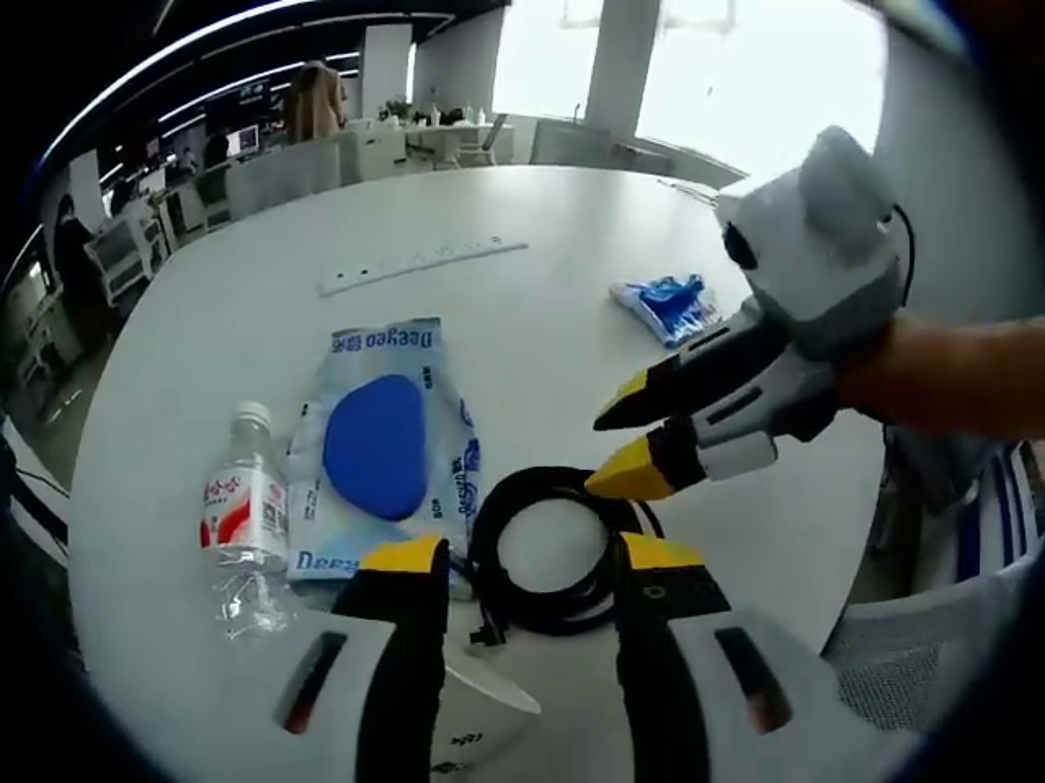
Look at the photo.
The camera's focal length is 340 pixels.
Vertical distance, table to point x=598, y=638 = 0 mm
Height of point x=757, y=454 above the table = 112 mm
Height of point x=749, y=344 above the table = 121 mm
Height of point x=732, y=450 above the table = 108 mm
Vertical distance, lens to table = 201 mm
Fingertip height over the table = 76 mm
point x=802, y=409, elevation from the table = 131 mm
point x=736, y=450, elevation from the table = 109 mm
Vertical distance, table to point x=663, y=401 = 70 mm
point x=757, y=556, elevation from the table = 0 mm
